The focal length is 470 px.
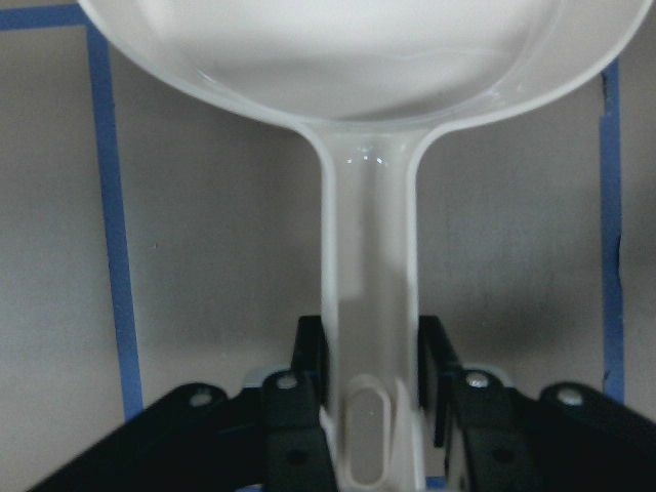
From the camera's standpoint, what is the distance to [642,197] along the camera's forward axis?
0.783 feet

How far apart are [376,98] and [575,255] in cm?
13.1

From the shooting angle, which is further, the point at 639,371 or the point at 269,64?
the point at 639,371

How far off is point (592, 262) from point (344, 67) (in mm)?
156

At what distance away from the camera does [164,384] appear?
23.7cm

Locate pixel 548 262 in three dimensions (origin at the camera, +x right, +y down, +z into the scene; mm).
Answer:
(109, 9, 238)

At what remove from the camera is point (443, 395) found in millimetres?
117

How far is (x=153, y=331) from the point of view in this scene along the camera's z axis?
0.779 ft

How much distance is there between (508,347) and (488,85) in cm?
12.7

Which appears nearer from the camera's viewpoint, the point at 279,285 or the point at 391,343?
the point at 391,343

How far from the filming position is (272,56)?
0.628ft

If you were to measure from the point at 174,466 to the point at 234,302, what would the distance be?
0.484 ft

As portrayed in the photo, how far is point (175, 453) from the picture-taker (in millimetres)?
91

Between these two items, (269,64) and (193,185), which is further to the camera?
(193,185)

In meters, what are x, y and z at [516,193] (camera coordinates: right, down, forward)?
(0.092, -0.026, 0.238)

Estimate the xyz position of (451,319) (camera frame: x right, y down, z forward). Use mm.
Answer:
(59, 37, 237)

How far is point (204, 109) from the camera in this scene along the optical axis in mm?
238

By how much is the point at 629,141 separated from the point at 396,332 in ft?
0.584

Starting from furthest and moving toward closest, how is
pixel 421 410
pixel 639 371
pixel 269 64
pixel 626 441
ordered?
pixel 639 371 → pixel 269 64 → pixel 421 410 → pixel 626 441

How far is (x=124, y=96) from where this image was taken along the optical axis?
0.239m

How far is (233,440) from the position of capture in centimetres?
10.1

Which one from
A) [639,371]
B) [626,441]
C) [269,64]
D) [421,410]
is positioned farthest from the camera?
[639,371]

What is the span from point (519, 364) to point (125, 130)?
0.753 ft
